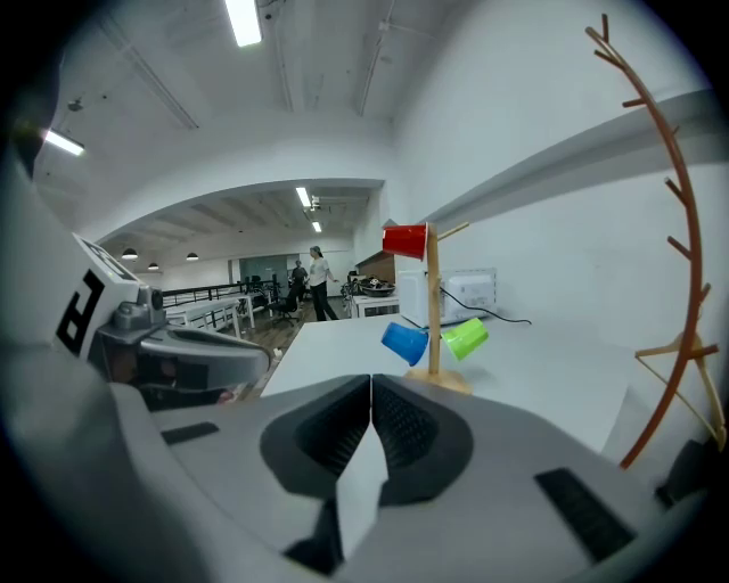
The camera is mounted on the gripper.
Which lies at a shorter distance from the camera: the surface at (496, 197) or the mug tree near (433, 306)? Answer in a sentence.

The mug tree near (433, 306) is closest.

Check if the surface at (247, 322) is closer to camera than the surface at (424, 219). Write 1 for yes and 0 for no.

0

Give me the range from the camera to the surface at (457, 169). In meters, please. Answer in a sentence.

The depth is 0.95 m.

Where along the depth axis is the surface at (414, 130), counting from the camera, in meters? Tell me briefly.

1.37 m, roughly.

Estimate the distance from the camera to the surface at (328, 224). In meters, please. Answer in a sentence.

That's 5.34 m.

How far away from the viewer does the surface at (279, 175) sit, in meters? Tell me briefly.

Depth: 1.64 m.

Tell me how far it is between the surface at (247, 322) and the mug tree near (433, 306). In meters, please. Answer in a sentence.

It comes to 4.58 m.

